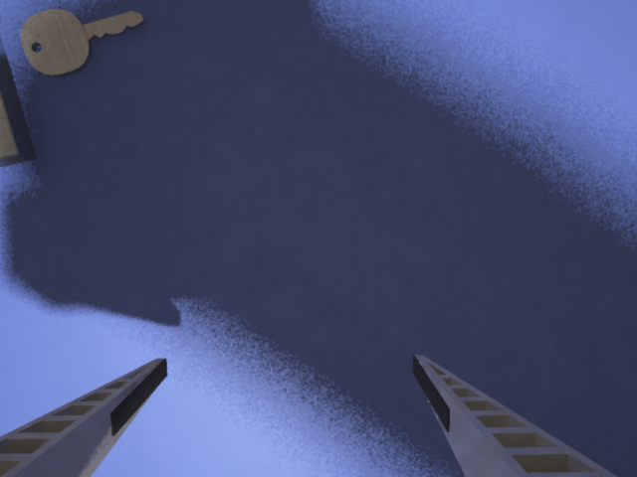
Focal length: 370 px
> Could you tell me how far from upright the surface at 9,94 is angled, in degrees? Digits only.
0
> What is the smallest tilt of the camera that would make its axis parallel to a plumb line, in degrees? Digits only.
5
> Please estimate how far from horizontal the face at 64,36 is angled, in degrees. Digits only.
0
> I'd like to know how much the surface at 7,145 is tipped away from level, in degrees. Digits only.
0
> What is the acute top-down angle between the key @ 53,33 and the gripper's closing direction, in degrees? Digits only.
18
